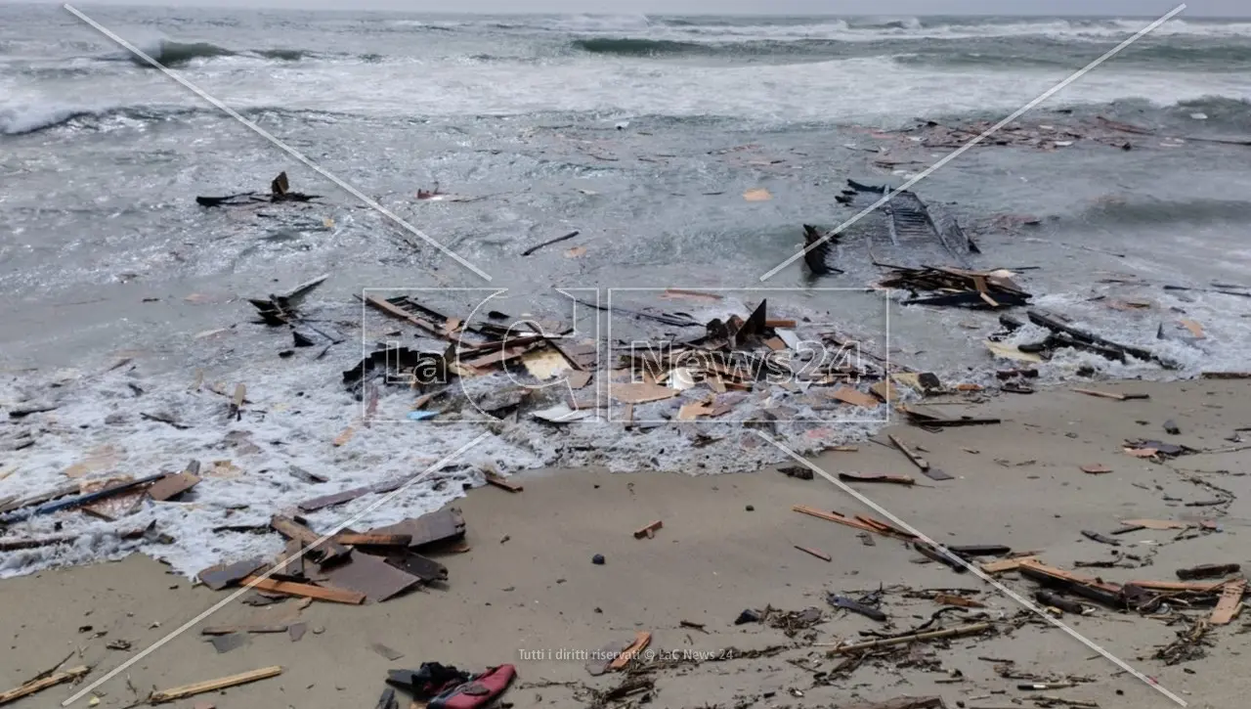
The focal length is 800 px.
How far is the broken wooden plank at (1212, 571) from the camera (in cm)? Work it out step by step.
Edges: (1175, 574), (1240, 568)
Physical span ≈ 34.3 cm
Span in the image = √((1240 - 1175)² + (574 - 568)²) = 65 px
Distance = focal length × physical span / span in the image = 800 × 34.3 / 65 = 422.2 cm
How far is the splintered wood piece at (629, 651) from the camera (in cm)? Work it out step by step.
Edges: (609, 671), (649, 632)
Physical span ≈ 27.7 cm
Span in the image = √((649 - 609)² + (671 - 632)²) = 56 px
Distance = focal length × physical span / span in the image = 800 × 27.7 / 56 = 395.7 cm
